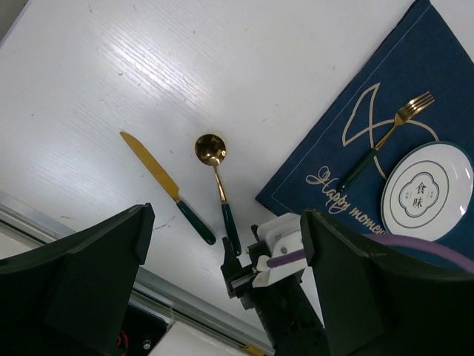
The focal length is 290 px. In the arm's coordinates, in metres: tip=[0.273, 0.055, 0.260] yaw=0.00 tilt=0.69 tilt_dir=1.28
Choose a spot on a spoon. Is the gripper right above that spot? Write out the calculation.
Spoon: at (209, 148)
Spot straight below the gripper: (189, 151)
Offset right in the image ≈ 0.027 m
Offset up in the image ≈ 0.004 m
Image right, in the arm's axes = (cos(yaw), sin(yaw)) = (cos(0.00), sin(0.00)) = (1.000, 0.000)
Image up, in the arm's axes = (-sin(yaw), cos(yaw)) = (0.000, 1.000)
Move = offset right × image right + offset up × image up = 0.027 × (1.000, 0.000) + 0.004 × (0.000, 1.000) = (0.027, 0.004) m
New position = tip + move = (0.273, 0.055) + (0.027, 0.004) = (0.300, 0.059) m
Length of the move = √(0.027² + 0.004²) = 0.027 m
Lined up (within 0.02 m)? 0.027 ≥ 0.02, so no
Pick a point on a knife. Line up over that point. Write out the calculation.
Knife: at (157, 170)
Spot straight below the gripper: (189, 151)
Offset right in the image ≈ -0.043 m
Offset up in the image ≈ -0.025 m
Image right, in the arm's axes = (cos(yaw), sin(yaw)) = (cos(0.00), sin(0.00)) = (1.000, 0.000)
Image up, in the arm's axes = (-sin(yaw), cos(yaw)) = (0.000, 1.000)
Move = offset right × image right + offset up × image up = -0.043 × (1.000, 0.000) + (-0.025) × (0.000, 1.000) = (-0.043, -0.025) m
New position = tip + move = (0.273, 0.055) + (-0.043, -0.025) = (0.230, 0.030) m
Length of the move = √((-0.043)² + (-0.025)²) = 0.050 m
Lined up to begin with (within 0.02 m)? 0.050 ≥ 0.02, so no
